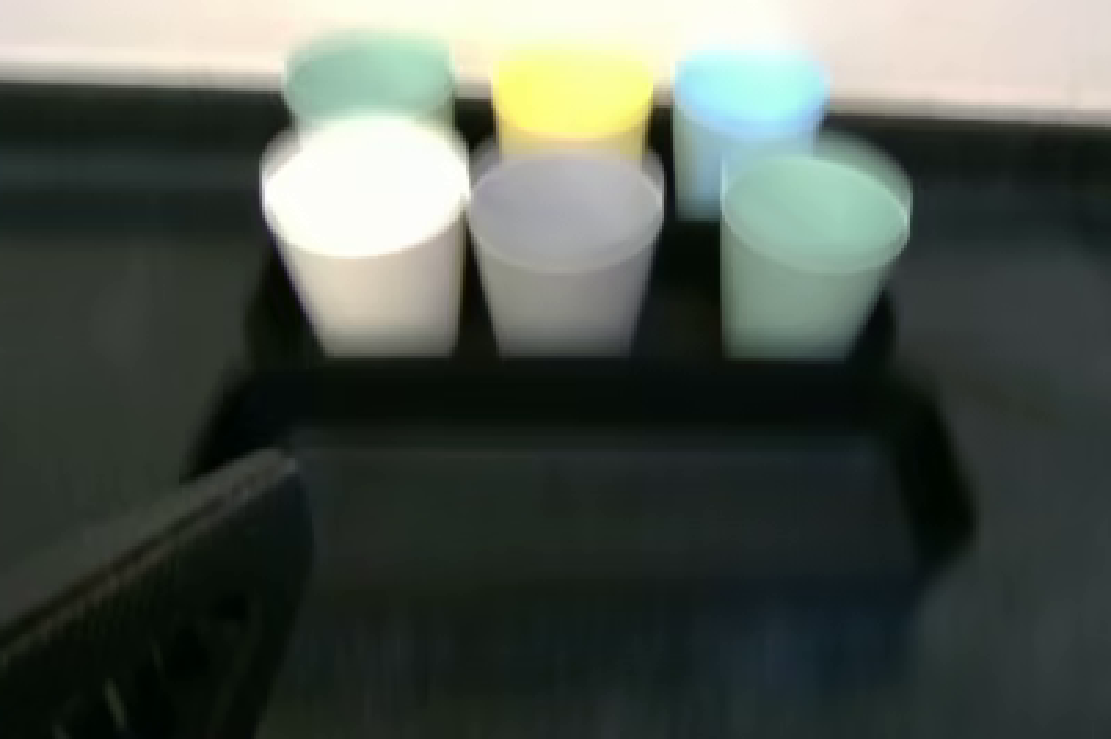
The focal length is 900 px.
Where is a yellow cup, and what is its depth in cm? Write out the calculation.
Location: (572, 92)
Edge pixels: (496, 98), (650, 107)
Span in pixels = √((650 - 496)² + (107 - 98)²) = 154 px
Actual span ≈ 7.6 cm
Distance from the camera = focal length · actual span / span in pixels = 900 · 7.6 / 154 = 44.4 cm
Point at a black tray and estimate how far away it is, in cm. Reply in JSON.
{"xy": [682, 312], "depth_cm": 43.2}
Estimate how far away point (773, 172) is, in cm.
40.4
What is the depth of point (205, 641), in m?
0.08
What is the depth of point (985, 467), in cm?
38.9
